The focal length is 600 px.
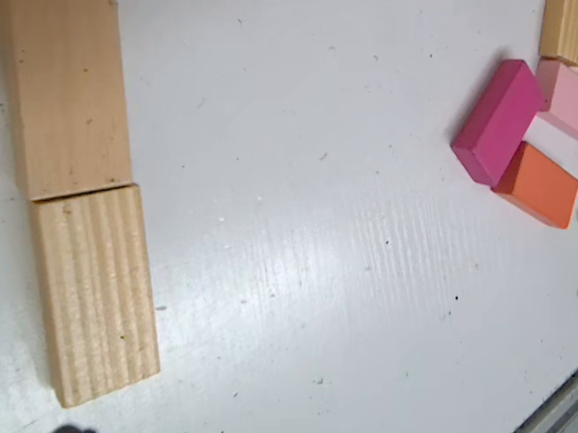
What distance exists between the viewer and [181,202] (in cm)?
22.4

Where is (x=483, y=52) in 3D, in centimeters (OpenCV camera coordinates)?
(10.2, -8.0, 29.2)

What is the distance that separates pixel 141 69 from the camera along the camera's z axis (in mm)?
208

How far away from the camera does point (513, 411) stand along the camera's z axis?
349 mm

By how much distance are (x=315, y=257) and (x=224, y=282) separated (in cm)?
4.1

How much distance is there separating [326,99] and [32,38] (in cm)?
11.1

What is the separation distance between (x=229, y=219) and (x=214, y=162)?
0.021 meters

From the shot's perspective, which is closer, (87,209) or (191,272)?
(87,209)

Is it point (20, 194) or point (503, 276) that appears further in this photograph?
point (503, 276)

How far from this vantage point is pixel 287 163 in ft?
0.797

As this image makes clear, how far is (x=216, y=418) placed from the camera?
24.6 cm

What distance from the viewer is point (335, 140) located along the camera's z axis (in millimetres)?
253

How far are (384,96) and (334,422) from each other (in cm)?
13.6

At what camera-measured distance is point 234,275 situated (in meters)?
0.239

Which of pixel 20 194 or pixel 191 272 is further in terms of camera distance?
pixel 191 272

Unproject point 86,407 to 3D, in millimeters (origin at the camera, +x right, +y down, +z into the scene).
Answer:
(-63, 56, 220)

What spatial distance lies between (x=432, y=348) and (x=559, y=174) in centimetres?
11.6

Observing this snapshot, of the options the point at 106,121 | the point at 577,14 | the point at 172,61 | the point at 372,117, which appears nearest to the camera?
the point at 106,121

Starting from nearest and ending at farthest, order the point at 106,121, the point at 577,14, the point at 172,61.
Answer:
the point at 106,121 → the point at 172,61 → the point at 577,14

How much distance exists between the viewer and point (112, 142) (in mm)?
194

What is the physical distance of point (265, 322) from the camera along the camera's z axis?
251 mm

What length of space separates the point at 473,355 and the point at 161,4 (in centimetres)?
23.0

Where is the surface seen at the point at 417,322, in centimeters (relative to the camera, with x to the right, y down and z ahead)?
(6.5, 4.7, 29.7)
